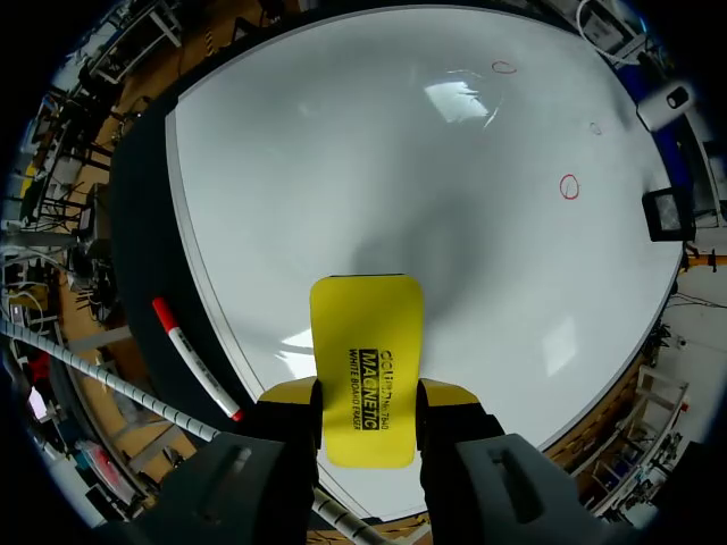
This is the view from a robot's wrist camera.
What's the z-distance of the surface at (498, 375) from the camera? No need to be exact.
Measured from the camera, the surface at (498, 375) is 17 centimeters away.
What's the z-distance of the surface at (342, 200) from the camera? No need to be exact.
Measured from the camera, the surface at (342, 200) is 17 centimeters away.
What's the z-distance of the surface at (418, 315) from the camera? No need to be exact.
Measured from the camera, the surface at (418, 315) is 9 centimeters away.
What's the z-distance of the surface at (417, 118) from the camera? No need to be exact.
Measured from the camera, the surface at (417, 118) is 16 centimeters away.
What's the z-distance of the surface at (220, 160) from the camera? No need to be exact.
Measured from the camera, the surface at (220, 160) is 16 centimeters away.
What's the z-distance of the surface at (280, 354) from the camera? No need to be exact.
Measured from the camera, the surface at (280, 354) is 17 centimeters away.
